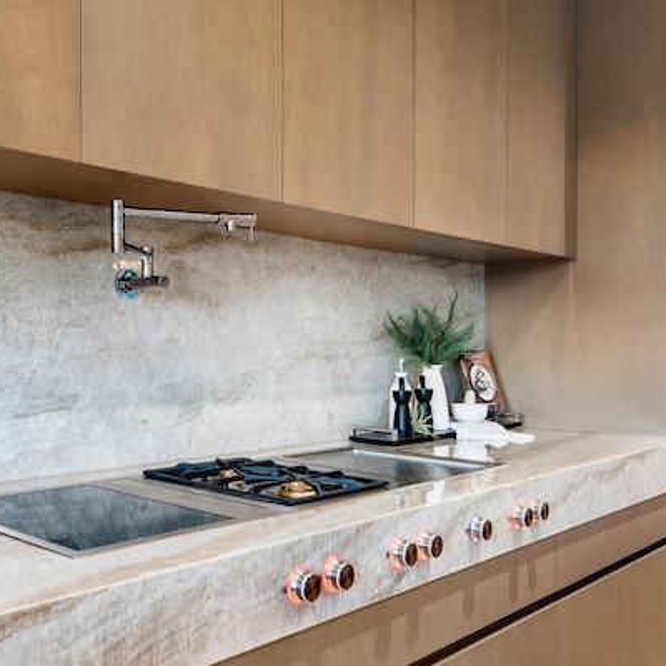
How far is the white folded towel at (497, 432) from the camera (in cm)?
237.9
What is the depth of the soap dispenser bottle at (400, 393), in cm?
236.2
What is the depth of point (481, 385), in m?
2.783
